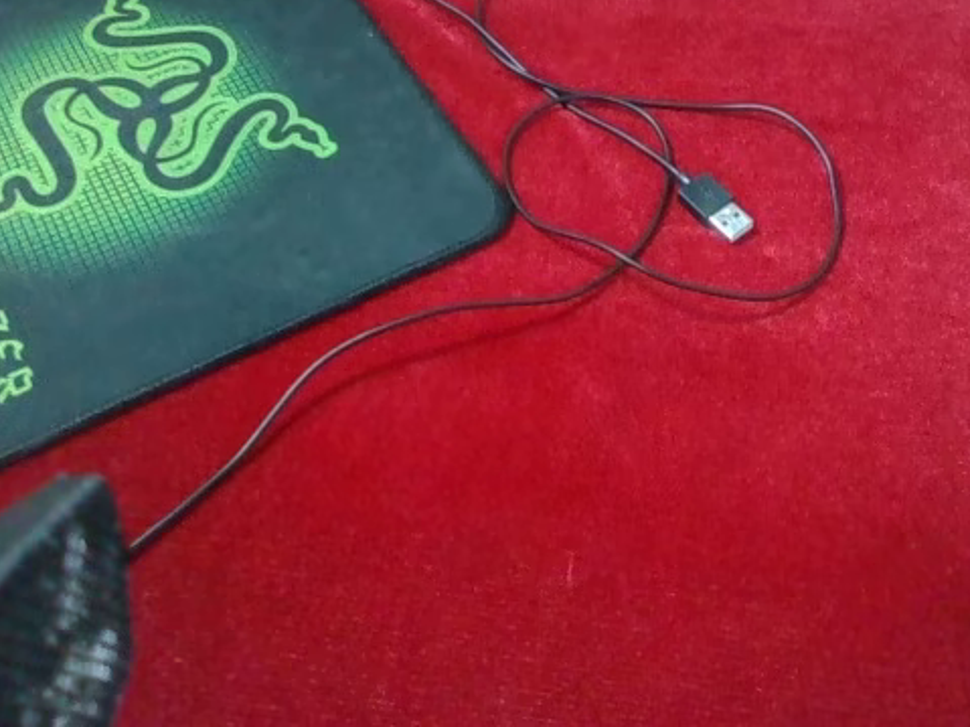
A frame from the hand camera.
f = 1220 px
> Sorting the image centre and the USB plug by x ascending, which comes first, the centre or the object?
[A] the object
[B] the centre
[B] the centre
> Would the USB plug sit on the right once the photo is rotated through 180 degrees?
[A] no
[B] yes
[A] no
